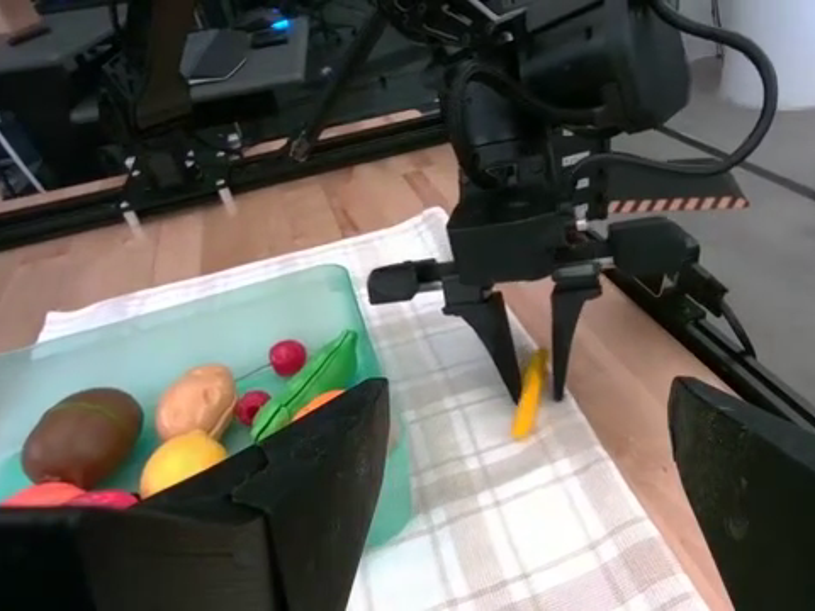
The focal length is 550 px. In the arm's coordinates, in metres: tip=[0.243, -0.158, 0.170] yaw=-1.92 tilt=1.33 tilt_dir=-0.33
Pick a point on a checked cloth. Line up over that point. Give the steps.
Checked cloth: at (532, 535)
Going straight down, the gripper lands: below the image
Error right in the image ~ 0.000 m
Error up in the image ~ 0.084 m
Image right, in the arm's axes = (cos(yaw), sin(yaw)) = (cos(-1.92), sin(-1.92)) = (-0.342, -0.940)
Image up, in the arm's axes = (-sin(yaw), cos(yaw)) = (0.940, -0.342)
Move = error right * image right + error up * image up = 0.000 * (-0.342, -0.940) + 0.084 * (0.940, -0.342) = (0.079, -0.029) m
Target = tip + move = (0.243, -0.158) + (0.079, -0.029) = (0.322, -0.187) m
Distance to move = sqrt(0.079**2 + (-0.029)**2) = 0.084 m
Lined up to begin with (within 0.02 m)? 0.084 >= 0.02, so no
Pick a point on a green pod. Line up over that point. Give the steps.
Green pod: at (328, 372)
Going straight down, the gripper lands: below the image
Error right in the image ~ -0.121 m
Error up in the image ~ 0.189 m
Image right, in the arm's axes = (cos(yaw), sin(yaw)) = (cos(-1.92), sin(-1.92)) = (-0.342, -0.940)
Image up, in the arm's axes = (-sin(yaw), cos(yaw)) = (0.940, -0.342)
Move = error right * image right + error up * image up = -0.121 * (-0.342, -0.940) + 0.189 * (0.940, -0.342) = (0.219, 0.049) m
Target = tip + move = (0.243, -0.158) + (0.219, 0.049) = (0.462, -0.109) m
Distance to move = sqrt(0.219**2 + 0.049**2) = 0.224 m
Lined up to begin with (within 0.02 m)? 0.224 >= 0.02, so no
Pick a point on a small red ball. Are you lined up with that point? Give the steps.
Small red ball: at (286, 353)
Going straight down, the gripper lands: below the image
Error right in the image ~ -0.160 m
Error up in the image ~ 0.221 m
Image right, in the arm's axes = (cos(yaw), sin(yaw)) = (cos(-1.92), sin(-1.92)) = (-0.342, -0.940)
Image up, in the arm's axes = (-sin(yaw), cos(yaw)) = (0.940, -0.342)
Move = error right * image right + error up * image up = -0.160 * (-0.342, -0.940) + 0.221 * (0.940, -0.342) = (0.262, 0.075) m
Target = tip + move = (0.243, -0.158) + (0.262, 0.075) = (0.505, -0.083) m
Distance to move = sqrt(0.262**2 + 0.075**2) = 0.273 m
Lined up (within 0.02 m)? 0.273 >= 0.02, so no
